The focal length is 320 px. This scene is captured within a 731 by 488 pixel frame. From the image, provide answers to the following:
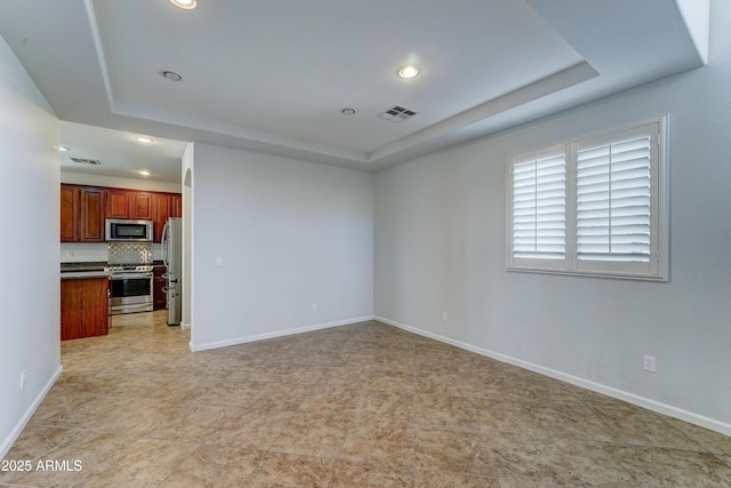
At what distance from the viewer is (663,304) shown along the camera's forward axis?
99.5 inches

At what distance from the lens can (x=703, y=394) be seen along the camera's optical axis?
2336 mm

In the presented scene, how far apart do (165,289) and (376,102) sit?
202 inches

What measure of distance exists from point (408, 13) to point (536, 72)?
1317 mm

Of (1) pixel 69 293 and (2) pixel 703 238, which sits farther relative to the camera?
(1) pixel 69 293

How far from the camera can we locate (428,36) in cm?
220

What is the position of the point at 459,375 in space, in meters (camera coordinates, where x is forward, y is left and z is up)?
(3.27, -0.96, -1.33)

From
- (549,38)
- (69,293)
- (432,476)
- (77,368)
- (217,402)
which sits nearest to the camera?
(432,476)

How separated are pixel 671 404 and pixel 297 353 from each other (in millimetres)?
3493

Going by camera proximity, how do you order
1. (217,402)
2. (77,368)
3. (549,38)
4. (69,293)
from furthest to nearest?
(69,293) > (77,368) > (217,402) > (549,38)

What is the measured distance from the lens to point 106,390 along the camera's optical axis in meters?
2.93

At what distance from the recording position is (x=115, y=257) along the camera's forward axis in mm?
6738

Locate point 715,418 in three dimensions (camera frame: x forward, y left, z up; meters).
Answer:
(2.28, -2.48, -1.24)

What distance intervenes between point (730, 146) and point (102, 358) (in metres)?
6.17

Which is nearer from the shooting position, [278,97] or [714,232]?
[714,232]

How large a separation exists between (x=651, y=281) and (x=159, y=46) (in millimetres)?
4156

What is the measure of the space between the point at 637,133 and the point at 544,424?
2.43 meters

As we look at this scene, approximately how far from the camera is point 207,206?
4.05 meters

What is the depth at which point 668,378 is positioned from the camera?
249cm

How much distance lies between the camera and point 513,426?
2350 millimetres

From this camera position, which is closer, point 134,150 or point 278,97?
point 278,97

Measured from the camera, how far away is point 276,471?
1.89 m

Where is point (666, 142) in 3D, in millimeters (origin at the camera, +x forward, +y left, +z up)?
(2480, -2323, 785)
